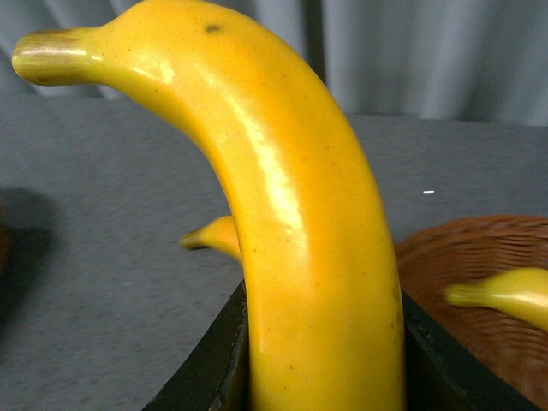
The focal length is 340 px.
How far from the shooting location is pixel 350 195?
2.75 inches

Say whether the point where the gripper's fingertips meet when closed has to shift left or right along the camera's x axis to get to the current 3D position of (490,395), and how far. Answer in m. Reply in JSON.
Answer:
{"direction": "right", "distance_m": 0.029}

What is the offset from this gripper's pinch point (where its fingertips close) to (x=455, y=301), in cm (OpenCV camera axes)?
(11.8, 4.2, 13.5)

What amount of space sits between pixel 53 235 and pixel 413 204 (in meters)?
0.38

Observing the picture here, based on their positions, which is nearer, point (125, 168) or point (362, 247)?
point (362, 247)

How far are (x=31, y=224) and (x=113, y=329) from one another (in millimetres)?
193

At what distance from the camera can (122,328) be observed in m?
0.29

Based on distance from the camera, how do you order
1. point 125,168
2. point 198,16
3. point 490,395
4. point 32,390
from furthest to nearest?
point 125,168, point 32,390, point 198,16, point 490,395

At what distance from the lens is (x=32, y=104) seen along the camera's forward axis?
567 millimetres

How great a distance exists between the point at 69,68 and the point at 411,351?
0.11m

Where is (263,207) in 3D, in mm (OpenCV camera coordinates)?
(-2, 0, 70)

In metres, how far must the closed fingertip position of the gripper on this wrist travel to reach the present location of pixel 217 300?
0.21

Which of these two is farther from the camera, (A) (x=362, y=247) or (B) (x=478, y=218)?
(B) (x=478, y=218)

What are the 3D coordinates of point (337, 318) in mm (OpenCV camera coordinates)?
(12, 21, 65)

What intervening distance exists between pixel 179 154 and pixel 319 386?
0.40 m

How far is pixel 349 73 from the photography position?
1.302 feet

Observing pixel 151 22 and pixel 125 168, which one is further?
pixel 125 168

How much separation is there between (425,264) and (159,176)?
0.31 meters

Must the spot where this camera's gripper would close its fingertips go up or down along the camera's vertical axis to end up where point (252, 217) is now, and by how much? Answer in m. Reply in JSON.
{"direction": "up", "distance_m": 0.021}

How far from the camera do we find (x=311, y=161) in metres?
0.07

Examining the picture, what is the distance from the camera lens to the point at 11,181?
0.45 m

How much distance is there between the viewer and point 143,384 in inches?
10.35

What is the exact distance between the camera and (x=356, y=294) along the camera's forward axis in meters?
0.07

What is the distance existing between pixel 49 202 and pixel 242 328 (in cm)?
43.1

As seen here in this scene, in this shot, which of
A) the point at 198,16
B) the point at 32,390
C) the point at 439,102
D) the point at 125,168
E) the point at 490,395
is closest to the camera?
the point at 490,395

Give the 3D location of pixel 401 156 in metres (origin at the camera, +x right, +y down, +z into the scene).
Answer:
(0.135, -0.057, 0.364)

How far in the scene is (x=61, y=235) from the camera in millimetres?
374
